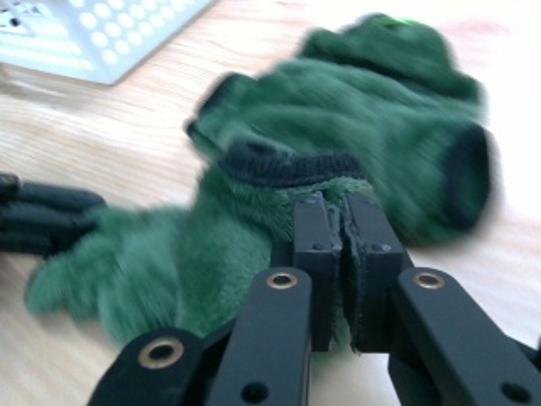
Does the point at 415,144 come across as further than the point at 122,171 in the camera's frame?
No

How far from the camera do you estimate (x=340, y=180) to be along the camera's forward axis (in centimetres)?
13.3

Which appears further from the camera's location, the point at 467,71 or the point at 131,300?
the point at 467,71

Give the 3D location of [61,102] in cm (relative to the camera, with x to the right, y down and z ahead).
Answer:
(-18.1, -8.8, 33.6)

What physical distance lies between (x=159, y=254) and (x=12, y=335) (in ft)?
0.296

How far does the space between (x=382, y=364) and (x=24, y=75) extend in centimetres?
42.6

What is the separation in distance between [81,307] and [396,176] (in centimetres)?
15.5

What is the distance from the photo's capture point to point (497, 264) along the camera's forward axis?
15.1 cm

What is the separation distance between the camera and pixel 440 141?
0.504 feet

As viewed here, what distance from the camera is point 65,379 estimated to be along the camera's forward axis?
16.9 centimetres

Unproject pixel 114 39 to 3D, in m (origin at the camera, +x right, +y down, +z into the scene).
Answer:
(-0.129, -0.136, 0.317)

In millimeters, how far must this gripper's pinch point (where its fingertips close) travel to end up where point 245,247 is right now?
31

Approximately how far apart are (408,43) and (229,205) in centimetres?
14.6

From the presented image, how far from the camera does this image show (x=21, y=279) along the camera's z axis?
21.4cm

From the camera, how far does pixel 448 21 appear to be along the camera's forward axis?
273 mm

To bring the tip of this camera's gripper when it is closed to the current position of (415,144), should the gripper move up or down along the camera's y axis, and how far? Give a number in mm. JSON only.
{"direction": "up", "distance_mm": 33}

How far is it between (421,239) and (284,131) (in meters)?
0.082

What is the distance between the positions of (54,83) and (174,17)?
128mm

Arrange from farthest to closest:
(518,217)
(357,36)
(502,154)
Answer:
(357,36)
(502,154)
(518,217)

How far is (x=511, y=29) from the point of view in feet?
0.816

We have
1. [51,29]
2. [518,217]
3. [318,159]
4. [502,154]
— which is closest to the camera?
[318,159]

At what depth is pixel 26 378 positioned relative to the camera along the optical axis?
0.574ft

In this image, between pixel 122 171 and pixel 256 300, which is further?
pixel 122 171

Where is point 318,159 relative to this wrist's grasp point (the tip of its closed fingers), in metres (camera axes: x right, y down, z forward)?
(0.000, -0.023, 0.029)

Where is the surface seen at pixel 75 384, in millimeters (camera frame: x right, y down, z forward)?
(-84, 79, 167)

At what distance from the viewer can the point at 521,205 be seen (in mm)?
164

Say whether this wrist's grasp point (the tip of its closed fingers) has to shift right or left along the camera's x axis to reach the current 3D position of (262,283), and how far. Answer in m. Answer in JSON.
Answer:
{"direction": "left", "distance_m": 0.020}
